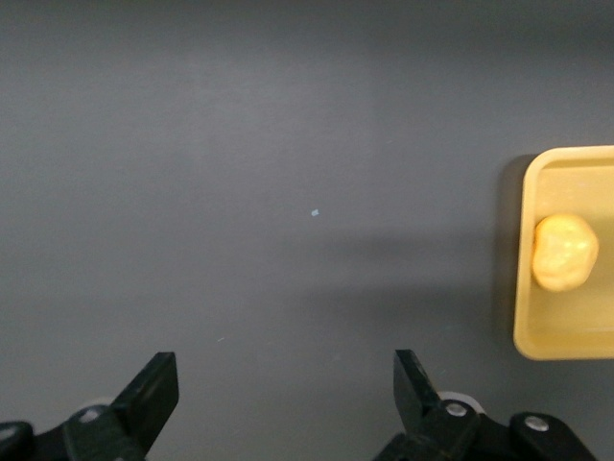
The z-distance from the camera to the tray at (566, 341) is forty-eight centimetres.
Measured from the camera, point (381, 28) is forty-three centimetres away.
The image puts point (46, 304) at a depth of fifty centimetres.
